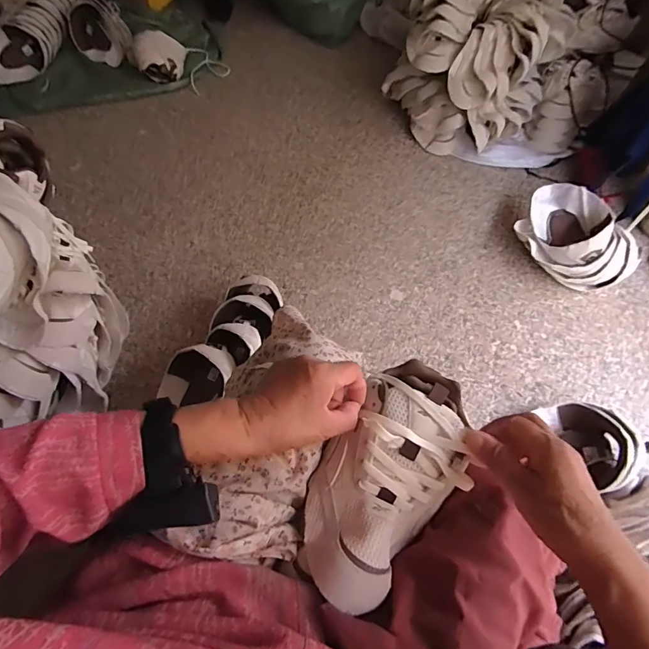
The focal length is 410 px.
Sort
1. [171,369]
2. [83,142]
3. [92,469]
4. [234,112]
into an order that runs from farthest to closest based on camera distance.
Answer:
[234,112], [83,142], [171,369], [92,469]

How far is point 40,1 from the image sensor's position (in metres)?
1.229

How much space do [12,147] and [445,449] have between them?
70.2 centimetres

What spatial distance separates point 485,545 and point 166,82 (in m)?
1.463

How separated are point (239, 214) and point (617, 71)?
1329 millimetres

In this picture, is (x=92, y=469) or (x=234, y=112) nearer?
(x=92, y=469)

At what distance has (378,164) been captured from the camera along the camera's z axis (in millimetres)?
1235

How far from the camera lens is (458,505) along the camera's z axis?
1.289 ft

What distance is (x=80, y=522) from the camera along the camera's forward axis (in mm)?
291

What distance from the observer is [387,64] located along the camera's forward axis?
4.761 ft

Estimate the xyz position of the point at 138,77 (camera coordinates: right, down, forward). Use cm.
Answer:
(-61.4, -81.3, 133.2)

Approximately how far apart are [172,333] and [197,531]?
0.621 m

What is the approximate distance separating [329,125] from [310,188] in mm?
284

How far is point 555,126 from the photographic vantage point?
1270 mm

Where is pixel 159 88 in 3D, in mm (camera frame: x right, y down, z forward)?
(-523, -744, 1282)

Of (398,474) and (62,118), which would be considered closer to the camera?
(398,474)

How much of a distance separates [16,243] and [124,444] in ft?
1.167

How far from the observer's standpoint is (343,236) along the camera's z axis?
108.6 cm

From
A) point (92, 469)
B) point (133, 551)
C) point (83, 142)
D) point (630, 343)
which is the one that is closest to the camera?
point (92, 469)

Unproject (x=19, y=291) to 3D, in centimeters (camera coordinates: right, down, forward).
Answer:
(-40.4, -4.4, 52.2)

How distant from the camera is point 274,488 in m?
0.379

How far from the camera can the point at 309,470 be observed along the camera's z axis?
0.396 m

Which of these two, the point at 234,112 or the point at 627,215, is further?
the point at 234,112
